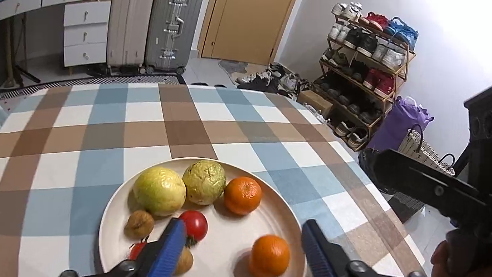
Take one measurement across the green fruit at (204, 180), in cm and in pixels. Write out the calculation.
Actual size ≈ 5.4 cm
Edge pixels: (200, 160), (209, 205)
Size in the image = √((209 - 200)² + (205 - 160)²) = 46 px
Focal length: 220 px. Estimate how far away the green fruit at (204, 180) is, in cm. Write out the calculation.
Distance = focal length × actual size / size in the image = 220 × 5.4 / 46 = 25.8 cm
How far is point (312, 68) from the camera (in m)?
2.30
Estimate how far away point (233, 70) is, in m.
2.26
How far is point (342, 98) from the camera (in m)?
1.74
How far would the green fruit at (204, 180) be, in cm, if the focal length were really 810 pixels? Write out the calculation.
Distance = focal length × actual size / size in the image = 810 × 5.4 / 46 = 95.1 cm
